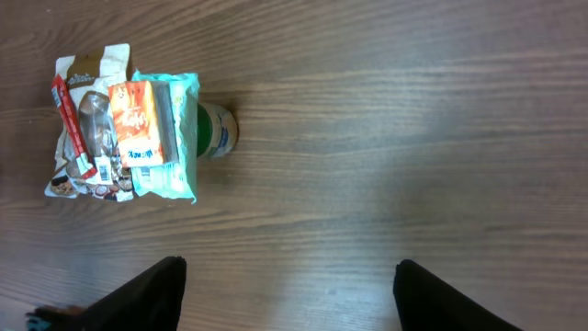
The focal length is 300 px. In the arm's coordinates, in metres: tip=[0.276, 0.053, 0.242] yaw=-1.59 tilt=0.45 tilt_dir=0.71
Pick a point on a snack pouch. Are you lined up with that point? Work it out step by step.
Snack pouch: at (168, 179)
Going straight down, the gripper lands at: (362, 175)
Offset right in the picture ≈ -0.180 m
Offset up in the picture ≈ 0.001 m
Picture right, in the arm's axes = (cos(yaw), sin(yaw)) = (cos(-1.59), sin(-1.59)) = (-0.019, -1.000)
Picture up, in the arm's axes = (-sin(yaw), cos(yaw)) = (1.000, -0.019)
Move = offset right * picture right + offset up * picture up = -0.180 * (-0.019, -1.000) + 0.001 * (1.000, -0.019) = (0.004, 0.180) m
Goal = tip + move = (0.276, 0.053) + (0.004, 0.180) = (0.280, 0.233) m
Length of the move = sqrt(0.004^2 + 0.180^2) = 0.180 m
Lined up (within 0.02 m)? 0.180 >= 0.02, so no
